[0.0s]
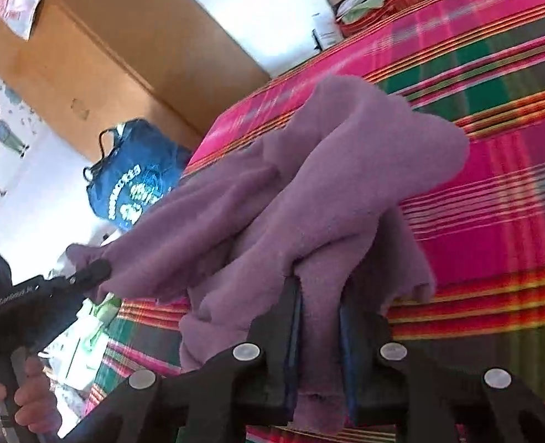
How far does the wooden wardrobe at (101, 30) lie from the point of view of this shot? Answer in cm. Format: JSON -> {"answer_cm": 97.4}
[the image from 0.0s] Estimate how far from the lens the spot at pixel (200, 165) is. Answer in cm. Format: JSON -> {"answer_cm": 58.4}
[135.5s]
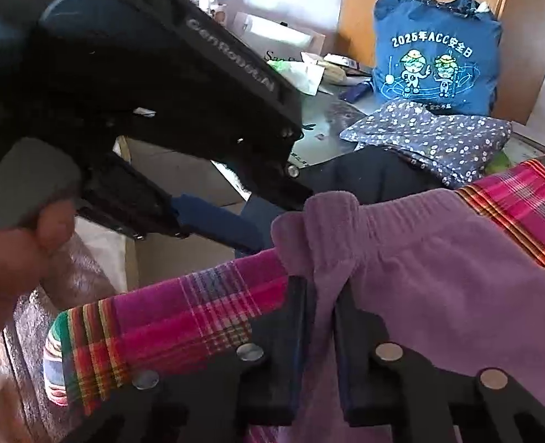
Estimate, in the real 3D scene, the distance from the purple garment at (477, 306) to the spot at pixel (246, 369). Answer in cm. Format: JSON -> {"answer_cm": 12.9}
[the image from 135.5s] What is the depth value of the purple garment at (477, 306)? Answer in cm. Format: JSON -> {"answer_cm": 14.5}
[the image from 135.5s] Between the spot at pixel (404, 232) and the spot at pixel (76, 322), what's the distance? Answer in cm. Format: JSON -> {"answer_cm": 18.8}
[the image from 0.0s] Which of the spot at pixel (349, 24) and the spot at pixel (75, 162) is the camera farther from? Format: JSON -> {"answer": "spot at pixel (75, 162)"}
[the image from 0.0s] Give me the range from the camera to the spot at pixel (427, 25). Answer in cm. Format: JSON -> {"answer_cm": 33.4}
